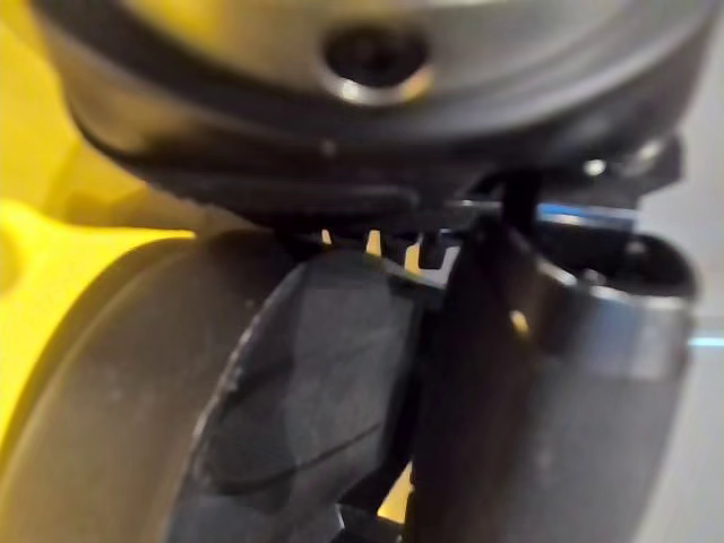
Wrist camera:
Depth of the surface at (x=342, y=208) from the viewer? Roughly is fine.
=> 66mm
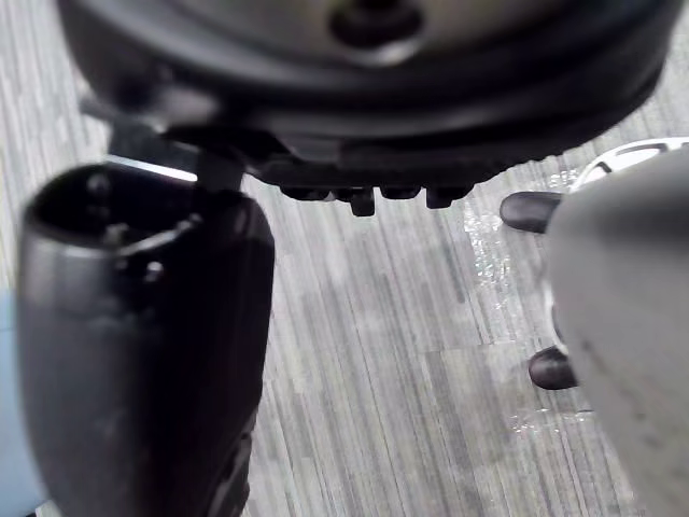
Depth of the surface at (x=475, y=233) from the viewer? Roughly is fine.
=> 589mm
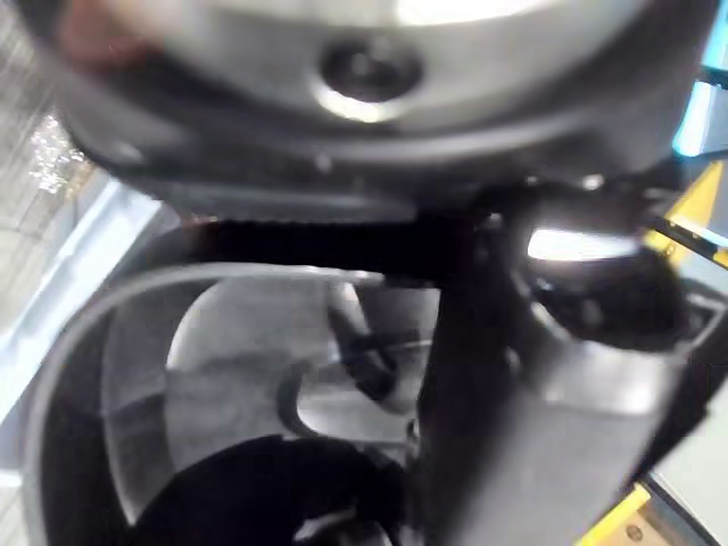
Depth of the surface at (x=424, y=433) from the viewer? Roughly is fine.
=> 71mm
